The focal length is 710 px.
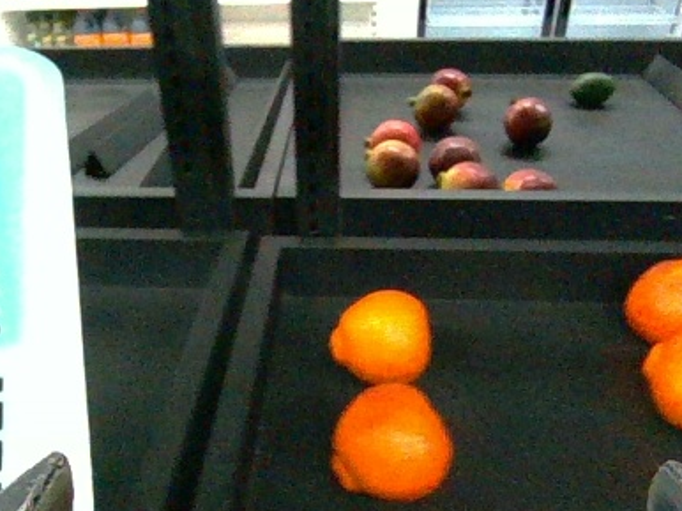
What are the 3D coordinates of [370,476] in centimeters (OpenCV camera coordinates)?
(2.2, 16.7, 52.1)

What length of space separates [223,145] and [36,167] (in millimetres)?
356

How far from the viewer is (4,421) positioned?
16.02 inches

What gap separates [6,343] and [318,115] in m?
0.391

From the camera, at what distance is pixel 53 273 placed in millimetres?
275

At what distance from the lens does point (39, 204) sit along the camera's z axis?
287 millimetres

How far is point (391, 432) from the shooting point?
0.524 meters

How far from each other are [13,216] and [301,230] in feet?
1.337

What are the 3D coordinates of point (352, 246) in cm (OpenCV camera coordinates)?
(1.2, -0.9, 77.9)

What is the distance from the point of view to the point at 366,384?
666 millimetres

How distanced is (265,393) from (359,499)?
114 mm

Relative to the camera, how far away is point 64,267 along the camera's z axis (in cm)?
27.6

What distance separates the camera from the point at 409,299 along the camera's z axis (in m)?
0.685

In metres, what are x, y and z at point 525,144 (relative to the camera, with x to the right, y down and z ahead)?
(0.293, -0.176, 1.162)

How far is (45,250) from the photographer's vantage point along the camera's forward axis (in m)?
0.280

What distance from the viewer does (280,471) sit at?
0.551 m
